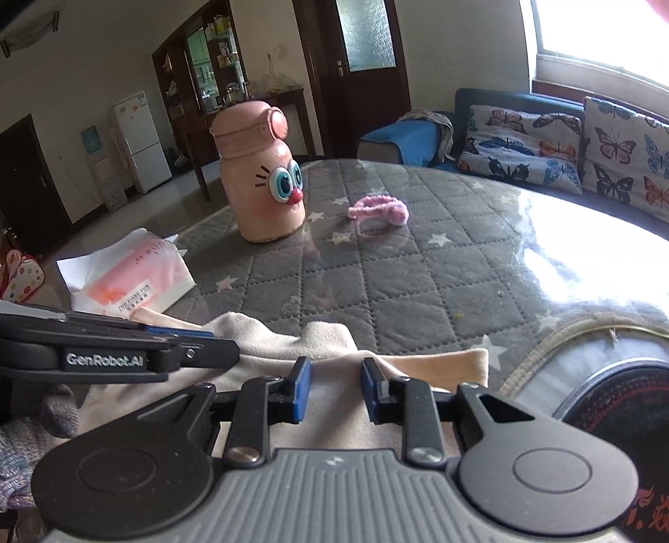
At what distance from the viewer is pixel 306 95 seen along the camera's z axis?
7.292 feet

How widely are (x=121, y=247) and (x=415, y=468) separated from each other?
0.332m

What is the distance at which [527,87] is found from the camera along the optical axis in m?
1.195

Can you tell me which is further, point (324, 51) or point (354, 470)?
point (324, 51)

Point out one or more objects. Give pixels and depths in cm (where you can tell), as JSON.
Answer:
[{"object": "cream cloth", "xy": [268, 367], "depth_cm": 17.2}, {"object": "pink cartoon-faced bottle", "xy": [264, 176], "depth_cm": 29.3}, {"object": "pink hair tie", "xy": [381, 211]}]

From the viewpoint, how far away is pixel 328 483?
4.8cm

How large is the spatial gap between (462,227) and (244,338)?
0.792 ft

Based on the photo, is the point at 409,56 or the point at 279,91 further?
the point at 279,91

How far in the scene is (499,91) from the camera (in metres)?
1.239

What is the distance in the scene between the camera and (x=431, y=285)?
242 millimetres

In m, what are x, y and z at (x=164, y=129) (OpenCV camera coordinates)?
(-2.586, -2.428, 3.736)

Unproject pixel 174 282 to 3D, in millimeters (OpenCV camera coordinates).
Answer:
(-155, -6, 272)

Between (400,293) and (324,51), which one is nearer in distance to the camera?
(400,293)

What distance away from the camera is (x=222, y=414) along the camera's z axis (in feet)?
0.273

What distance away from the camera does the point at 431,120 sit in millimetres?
1328

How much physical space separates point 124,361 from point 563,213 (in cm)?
43.4

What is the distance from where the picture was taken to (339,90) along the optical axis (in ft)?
7.434

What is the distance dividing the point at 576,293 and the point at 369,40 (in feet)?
8.628
